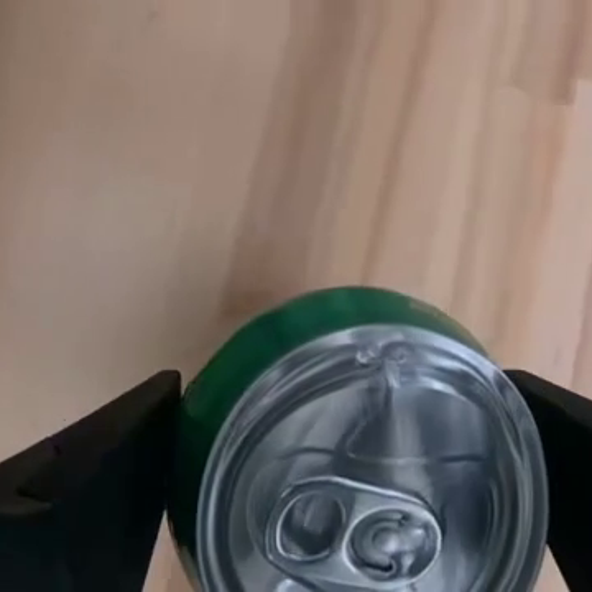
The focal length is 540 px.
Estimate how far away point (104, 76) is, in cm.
18.7
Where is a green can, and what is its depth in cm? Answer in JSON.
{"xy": [359, 484], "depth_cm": 7.6}
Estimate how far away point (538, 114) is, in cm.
21.3
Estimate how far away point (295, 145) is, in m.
0.198
